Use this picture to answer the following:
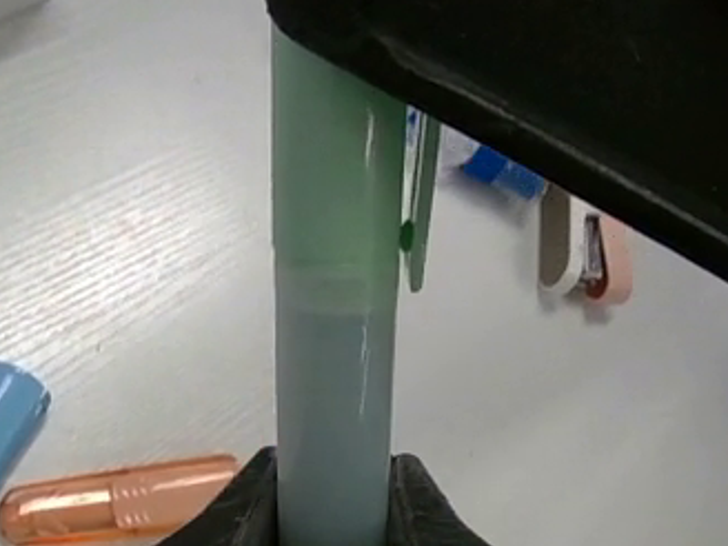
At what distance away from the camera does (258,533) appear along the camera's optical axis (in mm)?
102

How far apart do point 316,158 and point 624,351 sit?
375 millimetres

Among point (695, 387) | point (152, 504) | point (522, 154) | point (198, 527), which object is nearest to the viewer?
point (522, 154)

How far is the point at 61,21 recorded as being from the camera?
1.232ft

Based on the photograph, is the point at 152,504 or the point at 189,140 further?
the point at 189,140

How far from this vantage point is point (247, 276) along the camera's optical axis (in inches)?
14.30

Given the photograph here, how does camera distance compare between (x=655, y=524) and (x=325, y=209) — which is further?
(x=655, y=524)

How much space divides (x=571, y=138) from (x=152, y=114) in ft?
1.04

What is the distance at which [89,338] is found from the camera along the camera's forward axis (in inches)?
12.80

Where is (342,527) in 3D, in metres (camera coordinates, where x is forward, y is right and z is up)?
(0.103, -0.003, -0.031)

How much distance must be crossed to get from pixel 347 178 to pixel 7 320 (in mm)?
258

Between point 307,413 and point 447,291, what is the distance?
0.31 meters

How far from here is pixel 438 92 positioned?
0.268 ft

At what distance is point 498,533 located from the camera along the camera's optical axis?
1.194 ft

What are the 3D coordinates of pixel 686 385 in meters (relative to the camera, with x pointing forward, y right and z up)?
(0.447, 0.169, -0.059)

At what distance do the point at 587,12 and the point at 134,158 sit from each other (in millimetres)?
307

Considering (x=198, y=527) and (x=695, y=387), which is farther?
(x=695, y=387)

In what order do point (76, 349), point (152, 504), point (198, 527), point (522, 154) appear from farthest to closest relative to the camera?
point (76, 349)
point (152, 504)
point (198, 527)
point (522, 154)

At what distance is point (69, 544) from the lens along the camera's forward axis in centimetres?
29.1

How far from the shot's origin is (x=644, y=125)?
0.08 meters

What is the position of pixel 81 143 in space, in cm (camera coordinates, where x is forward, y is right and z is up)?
(35.6, -11.3, 5.1)

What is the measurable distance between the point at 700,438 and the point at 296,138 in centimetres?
40.1

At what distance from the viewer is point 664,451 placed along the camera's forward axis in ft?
1.39
